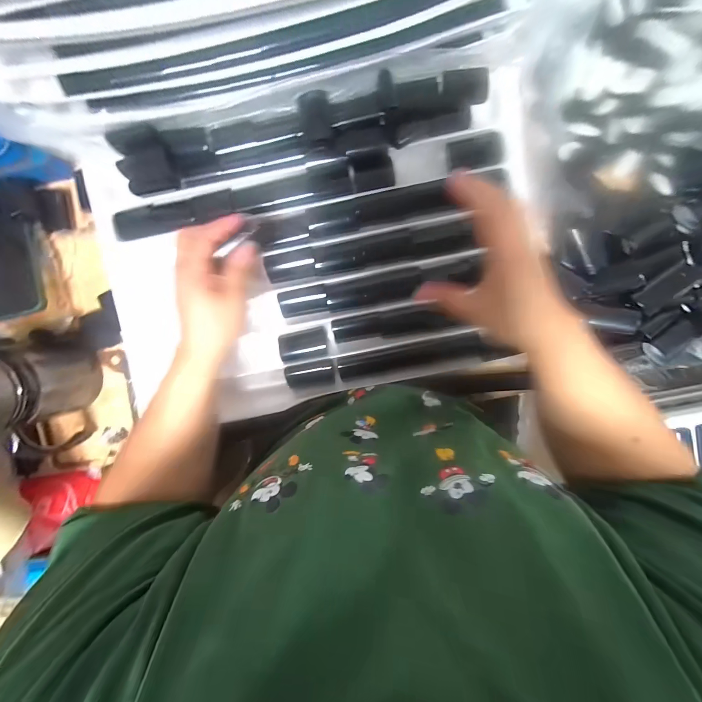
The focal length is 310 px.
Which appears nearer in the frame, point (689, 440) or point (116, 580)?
point (116, 580)

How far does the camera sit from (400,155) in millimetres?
354

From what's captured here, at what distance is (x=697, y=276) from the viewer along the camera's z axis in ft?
1.124

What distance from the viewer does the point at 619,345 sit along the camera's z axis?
1.201 ft

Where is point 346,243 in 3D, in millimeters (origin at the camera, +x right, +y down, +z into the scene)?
(-5, -126, 366)

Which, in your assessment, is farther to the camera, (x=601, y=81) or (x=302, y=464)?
(x=601, y=81)

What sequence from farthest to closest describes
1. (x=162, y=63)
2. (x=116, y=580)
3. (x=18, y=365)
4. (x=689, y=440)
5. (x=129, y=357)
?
(x=689, y=440)
(x=129, y=357)
(x=18, y=365)
(x=162, y=63)
(x=116, y=580)

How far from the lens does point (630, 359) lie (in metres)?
0.364

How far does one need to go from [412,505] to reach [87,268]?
461 millimetres

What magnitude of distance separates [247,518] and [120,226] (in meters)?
0.360

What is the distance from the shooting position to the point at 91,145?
12.92 inches

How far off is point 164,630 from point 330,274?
0.324m

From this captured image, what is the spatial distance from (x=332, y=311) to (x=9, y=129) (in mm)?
354

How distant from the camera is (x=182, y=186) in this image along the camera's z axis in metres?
0.364

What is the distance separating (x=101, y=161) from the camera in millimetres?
349

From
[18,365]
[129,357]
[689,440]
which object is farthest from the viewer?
[689,440]

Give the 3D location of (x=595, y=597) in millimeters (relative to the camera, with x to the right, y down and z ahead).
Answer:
(120, 121, 153)

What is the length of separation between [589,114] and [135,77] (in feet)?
1.499

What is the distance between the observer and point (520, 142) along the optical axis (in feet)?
1.170

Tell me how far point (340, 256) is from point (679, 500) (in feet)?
1.196

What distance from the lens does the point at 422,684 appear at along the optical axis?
0.133m

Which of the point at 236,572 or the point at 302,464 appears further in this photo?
the point at 302,464

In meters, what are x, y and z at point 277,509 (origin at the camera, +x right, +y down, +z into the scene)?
(-0.049, 0.104, 0.205)
